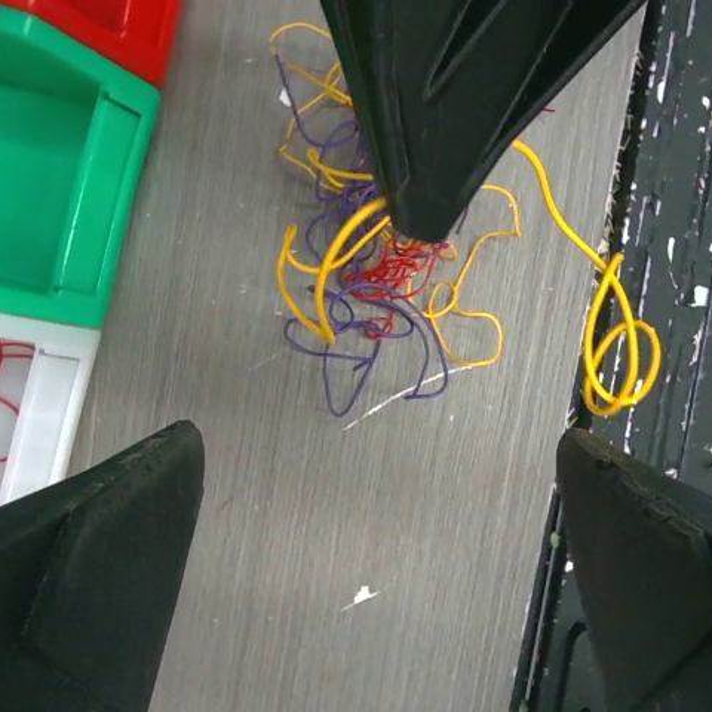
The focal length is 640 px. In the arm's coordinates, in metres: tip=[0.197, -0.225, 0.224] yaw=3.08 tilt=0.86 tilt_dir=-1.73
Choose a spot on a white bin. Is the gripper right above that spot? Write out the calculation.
White bin: at (49, 423)
Where the gripper would land: (344, 386)
Error right in the picture ~ -0.142 m
Error up in the picture ~ -0.014 m
Picture right, in the arm's axes = (cos(yaw), sin(yaw)) = (cos(3.08), sin(3.08)) = (-0.998, 0.062)
Picture up, in the arm's axes = (-sin(yaw), cos(yaw)) = (-0.062, -0.998)
Move = error right * picture right + error up * picture up = -0.142 * (-0.998, 0.062) + (-0.014) * (-0.062, -0.998) = (0.143, 0.005) m
Goal = tip + move = (0.197, -0.225) + (0.143, 0.005) = (0.340, -0.220) m
Length of the move = sqrt(0.143**2 + 0.005**2) = 0.143 m
Lined up (within 0.02 m)? 0.143 >= 0.02, so no
